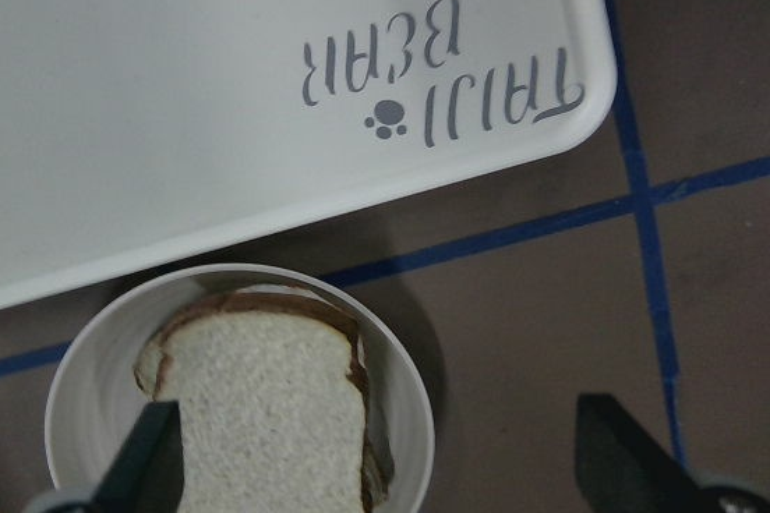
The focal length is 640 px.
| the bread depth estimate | 30 centimetres |
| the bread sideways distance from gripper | left by 4 centimetres |
